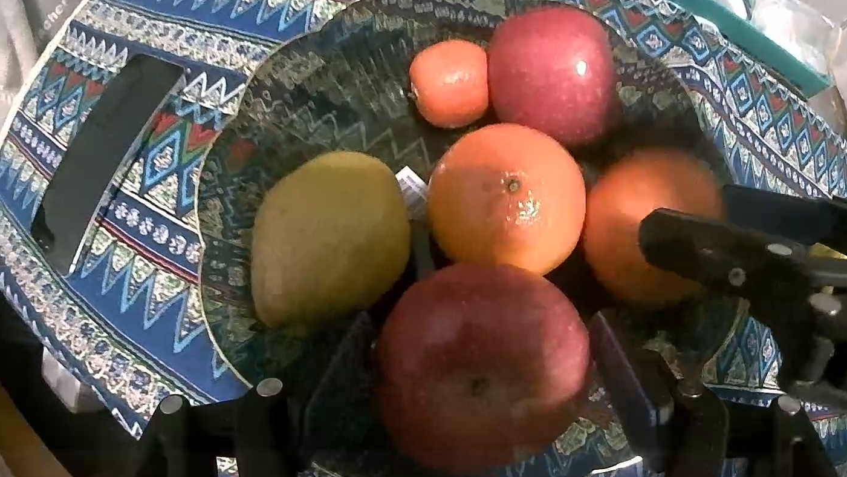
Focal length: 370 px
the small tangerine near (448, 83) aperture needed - 3.8 centimeters
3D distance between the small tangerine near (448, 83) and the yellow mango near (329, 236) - 9.4 centimeters
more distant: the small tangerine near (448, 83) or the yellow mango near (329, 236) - the small tangerine
